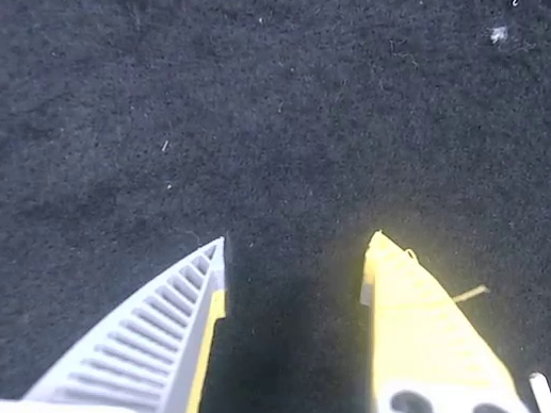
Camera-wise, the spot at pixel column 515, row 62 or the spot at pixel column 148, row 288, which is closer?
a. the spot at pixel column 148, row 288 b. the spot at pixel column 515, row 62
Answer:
a
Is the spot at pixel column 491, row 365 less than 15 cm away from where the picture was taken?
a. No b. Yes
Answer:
b
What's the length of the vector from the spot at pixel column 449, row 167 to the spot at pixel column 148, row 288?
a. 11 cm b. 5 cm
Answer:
a
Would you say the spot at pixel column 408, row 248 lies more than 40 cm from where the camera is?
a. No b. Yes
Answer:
a
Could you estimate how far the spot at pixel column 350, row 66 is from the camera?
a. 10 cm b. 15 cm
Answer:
b
